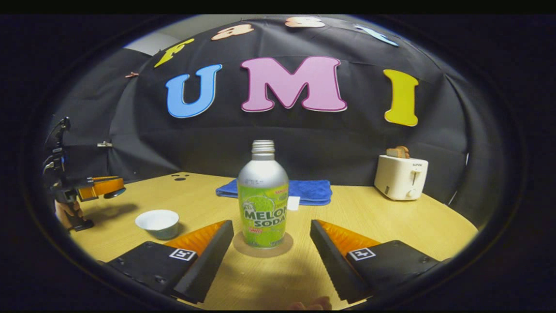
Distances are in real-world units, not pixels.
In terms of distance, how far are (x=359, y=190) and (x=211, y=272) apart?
1.811 feet

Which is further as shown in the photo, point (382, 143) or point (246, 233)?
point (382, 143)

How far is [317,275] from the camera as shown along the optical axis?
0.137 metres

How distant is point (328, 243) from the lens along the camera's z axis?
0.322ft

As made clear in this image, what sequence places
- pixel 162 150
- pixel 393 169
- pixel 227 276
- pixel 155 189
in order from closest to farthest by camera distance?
pixel 227 276, pixel 393 169, pixel 155 189, pixel 162 150

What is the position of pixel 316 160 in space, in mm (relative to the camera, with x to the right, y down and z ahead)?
(142, 17, 548)

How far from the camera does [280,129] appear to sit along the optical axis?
0.540 metres

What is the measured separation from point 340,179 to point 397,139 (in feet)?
0.964

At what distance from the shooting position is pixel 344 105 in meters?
0.471

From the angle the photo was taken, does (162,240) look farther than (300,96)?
No

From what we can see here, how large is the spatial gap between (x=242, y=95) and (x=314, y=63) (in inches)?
11.96

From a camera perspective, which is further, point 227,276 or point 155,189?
point 155,189

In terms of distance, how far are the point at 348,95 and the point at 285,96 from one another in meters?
0.223

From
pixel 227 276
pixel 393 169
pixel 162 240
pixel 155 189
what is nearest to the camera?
pixel 227 276

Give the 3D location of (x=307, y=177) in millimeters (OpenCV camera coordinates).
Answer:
(114, 91, 569)

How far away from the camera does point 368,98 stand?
1.444ft

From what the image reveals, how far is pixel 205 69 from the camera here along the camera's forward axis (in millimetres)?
494

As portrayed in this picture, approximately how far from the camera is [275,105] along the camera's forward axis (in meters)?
0.521

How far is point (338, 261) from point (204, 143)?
0.649 meters

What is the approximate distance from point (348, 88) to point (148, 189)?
0.878 m

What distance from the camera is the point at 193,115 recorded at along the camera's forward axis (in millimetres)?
549

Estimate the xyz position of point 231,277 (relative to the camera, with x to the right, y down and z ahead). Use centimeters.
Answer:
(-5.8, 17.5, 13.0)

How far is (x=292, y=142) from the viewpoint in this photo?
54.4cm
